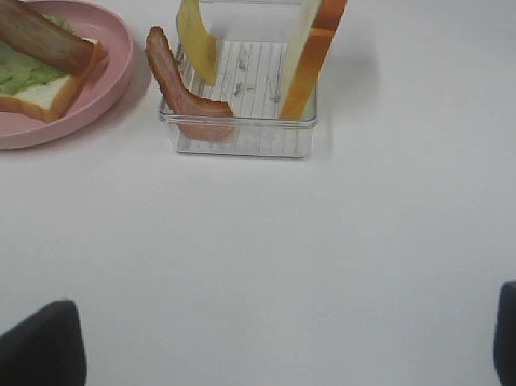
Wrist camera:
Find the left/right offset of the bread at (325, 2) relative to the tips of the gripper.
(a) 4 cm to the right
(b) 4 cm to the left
a
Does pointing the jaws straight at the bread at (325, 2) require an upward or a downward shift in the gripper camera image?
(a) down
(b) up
b
